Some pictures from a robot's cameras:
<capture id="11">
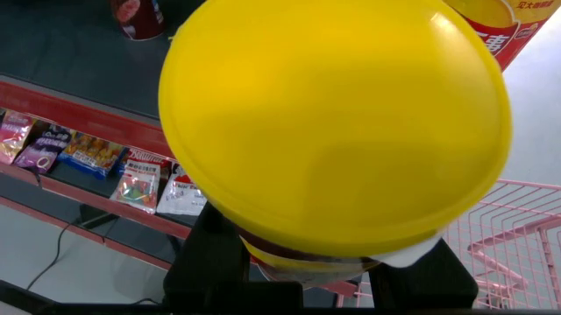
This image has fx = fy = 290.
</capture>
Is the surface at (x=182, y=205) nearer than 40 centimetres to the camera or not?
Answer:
no
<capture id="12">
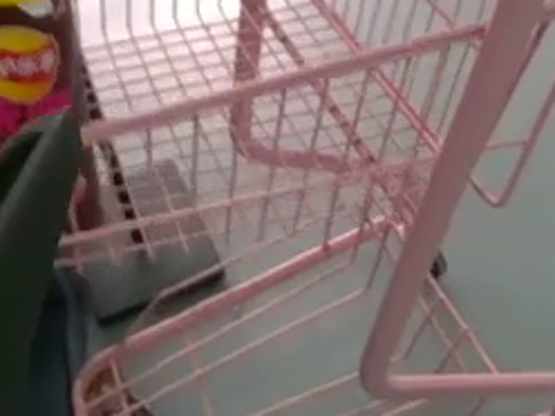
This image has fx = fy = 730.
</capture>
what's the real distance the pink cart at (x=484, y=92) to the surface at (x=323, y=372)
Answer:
74.1 centimetres
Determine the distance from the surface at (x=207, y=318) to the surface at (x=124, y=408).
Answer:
20.0 centimetres
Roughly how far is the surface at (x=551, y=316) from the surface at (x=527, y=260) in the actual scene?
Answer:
11.3 centimetres
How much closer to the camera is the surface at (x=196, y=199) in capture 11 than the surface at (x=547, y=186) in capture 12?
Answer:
67.8 centimetres
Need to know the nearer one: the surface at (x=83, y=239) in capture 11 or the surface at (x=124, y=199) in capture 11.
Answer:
the surface at (x=124, y=199) in capture 11
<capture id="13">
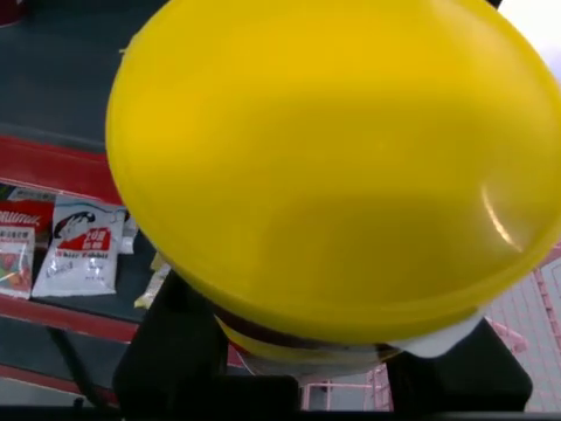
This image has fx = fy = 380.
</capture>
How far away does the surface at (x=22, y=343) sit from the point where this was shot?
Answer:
93.5 centimetres
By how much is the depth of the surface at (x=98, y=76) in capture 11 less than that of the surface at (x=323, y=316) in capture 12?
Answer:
79.9 centimetres
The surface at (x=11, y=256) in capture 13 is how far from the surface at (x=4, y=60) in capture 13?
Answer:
41.4 centimetres
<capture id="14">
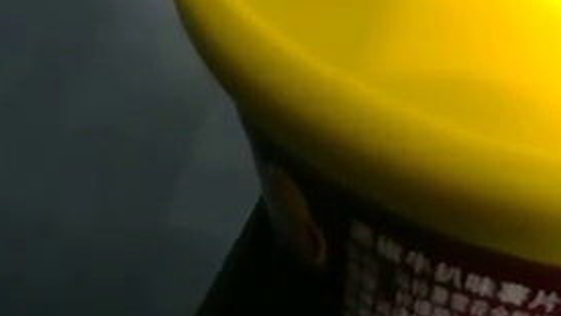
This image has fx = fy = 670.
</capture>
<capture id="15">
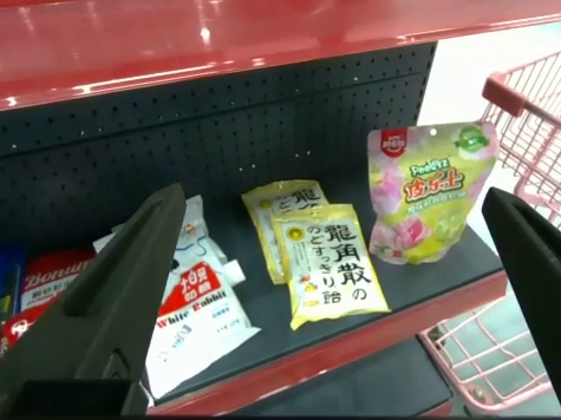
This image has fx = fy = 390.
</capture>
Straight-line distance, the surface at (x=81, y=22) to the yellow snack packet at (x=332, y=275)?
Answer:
41.5 centimetres
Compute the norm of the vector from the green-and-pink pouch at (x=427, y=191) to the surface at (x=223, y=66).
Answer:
37.9 centimetres
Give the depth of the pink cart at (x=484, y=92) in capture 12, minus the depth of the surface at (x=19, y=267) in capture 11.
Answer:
-69.5 centimetres
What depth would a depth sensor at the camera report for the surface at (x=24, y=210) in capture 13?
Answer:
66.4 centimetres
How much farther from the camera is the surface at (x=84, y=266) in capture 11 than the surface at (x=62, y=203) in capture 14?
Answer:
86.4 centimetres
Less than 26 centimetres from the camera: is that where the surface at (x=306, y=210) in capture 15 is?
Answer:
no
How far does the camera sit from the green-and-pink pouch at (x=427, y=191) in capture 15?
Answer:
49.0 centimetres
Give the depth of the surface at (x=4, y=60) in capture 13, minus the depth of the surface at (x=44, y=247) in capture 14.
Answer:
7.8 centimetres
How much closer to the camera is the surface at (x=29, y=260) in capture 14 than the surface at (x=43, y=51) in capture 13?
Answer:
9.5 centimetres
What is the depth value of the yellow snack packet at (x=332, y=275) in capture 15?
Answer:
51.3 centimetres
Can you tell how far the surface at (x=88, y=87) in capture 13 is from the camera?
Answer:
32.8 centimetres
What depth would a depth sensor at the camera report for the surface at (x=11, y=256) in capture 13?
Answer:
63.0 centimetres
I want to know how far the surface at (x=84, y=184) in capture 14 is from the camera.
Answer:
28.0 centimetres
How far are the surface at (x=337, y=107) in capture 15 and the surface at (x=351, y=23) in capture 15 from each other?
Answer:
42.6 centimetres
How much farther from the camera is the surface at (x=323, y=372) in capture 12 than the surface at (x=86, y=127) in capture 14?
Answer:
81.8 centimetres
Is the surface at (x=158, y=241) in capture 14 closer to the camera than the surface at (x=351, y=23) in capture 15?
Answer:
no
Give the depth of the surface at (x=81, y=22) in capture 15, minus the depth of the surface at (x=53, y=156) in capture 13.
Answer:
-12.7 centimetres
